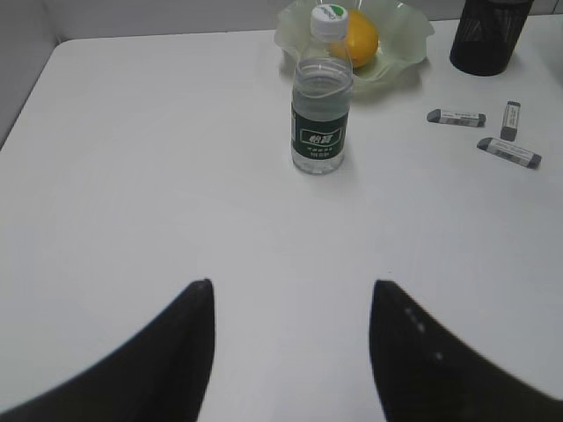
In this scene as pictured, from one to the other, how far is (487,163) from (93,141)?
1.506 ft

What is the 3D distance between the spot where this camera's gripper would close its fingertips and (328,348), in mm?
247

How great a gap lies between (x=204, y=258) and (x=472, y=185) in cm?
29.0

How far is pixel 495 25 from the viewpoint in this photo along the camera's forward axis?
1.796 feet

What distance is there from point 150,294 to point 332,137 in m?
0.228

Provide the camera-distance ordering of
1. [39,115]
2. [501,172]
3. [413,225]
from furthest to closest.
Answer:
1. [39,115]
2. [501,172]
3. [413,225]

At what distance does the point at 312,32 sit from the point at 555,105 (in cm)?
36.5

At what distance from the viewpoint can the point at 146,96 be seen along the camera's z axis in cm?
58.5

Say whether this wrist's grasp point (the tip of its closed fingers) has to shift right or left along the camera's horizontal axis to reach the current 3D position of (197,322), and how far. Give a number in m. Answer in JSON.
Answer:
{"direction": "left", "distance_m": 0.022}

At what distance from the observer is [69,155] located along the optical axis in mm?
509

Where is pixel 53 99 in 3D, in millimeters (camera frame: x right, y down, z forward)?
(-305, -127, 583)

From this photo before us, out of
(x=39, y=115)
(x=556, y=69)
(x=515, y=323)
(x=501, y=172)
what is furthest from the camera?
(x=556, y=69)

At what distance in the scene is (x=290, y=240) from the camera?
421 millimetres

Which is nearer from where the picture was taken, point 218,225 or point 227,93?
point 218,225

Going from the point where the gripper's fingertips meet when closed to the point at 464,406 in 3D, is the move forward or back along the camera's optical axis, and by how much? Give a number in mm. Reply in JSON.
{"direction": "back", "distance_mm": 56}

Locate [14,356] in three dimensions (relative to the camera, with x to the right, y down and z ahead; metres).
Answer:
(-0.214, 0.130, 0.350)

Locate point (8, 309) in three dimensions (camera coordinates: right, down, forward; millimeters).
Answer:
(-236, 100, 378)

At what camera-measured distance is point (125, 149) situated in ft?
1.688

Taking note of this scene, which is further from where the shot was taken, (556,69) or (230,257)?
(556,69)

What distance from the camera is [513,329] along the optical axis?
35.7cm

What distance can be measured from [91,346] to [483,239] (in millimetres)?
362

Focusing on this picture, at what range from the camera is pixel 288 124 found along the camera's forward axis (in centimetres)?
54.0

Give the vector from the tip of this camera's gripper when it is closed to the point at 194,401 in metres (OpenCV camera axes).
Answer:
(-0.023, 0.012, -0.019)

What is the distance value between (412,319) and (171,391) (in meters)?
0.051

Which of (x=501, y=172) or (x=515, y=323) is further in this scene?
(x=501, y=172)

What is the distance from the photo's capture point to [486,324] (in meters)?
0.360

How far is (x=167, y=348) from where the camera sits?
0.083 meters
